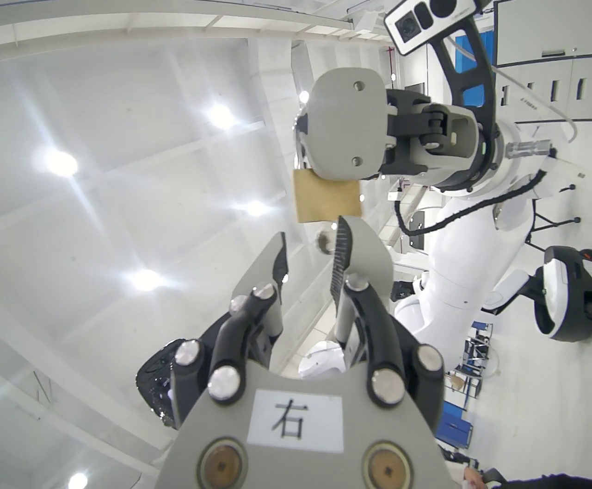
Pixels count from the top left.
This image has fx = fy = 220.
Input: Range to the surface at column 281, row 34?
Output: About 10.4 ft.
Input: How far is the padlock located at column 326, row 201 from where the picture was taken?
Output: About 0.4 ft.
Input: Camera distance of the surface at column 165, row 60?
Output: About 7.9 ft.
